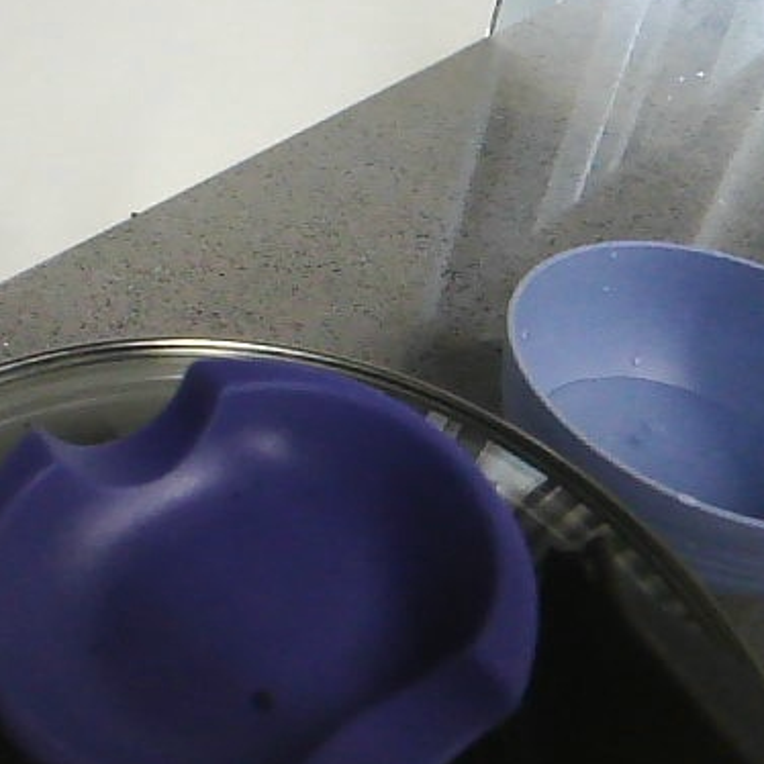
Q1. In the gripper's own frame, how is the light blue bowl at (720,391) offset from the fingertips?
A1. Right: 0.190m / down: 0.097m / forward: 0.274m.

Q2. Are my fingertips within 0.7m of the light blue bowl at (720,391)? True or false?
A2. True.

